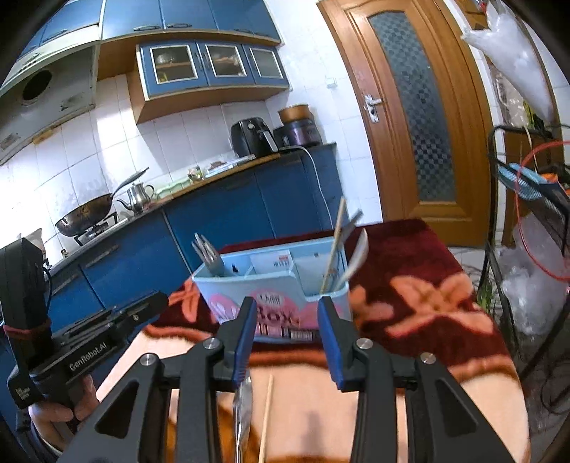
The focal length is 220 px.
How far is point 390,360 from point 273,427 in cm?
16.7

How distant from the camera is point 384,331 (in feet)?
0.729

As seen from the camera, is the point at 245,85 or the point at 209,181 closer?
the point at 209,181

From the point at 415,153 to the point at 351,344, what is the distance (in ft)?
4.472

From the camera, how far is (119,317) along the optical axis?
0.400 ft

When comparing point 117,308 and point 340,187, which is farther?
point 340,187

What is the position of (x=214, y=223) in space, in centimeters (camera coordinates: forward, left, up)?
(86.0, 29.2, 10.0)

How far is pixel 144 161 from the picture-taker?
3.269 ft

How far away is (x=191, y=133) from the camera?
1176 mm

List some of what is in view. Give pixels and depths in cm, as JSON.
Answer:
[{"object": "chopstick", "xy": [266, 417], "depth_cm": 16.8}, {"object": "spoon", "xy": [244, 409], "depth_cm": 18.0}]

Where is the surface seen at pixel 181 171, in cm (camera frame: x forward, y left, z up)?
(117.7, 63.7, 46.6)

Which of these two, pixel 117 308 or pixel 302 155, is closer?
pixel 117 308

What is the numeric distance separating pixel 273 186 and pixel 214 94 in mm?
721

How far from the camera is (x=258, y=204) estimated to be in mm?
1020

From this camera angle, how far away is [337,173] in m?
1.508

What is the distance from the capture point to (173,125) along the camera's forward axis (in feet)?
3.544

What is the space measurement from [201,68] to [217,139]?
1.761 feet

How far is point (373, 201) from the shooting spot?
4.788ft
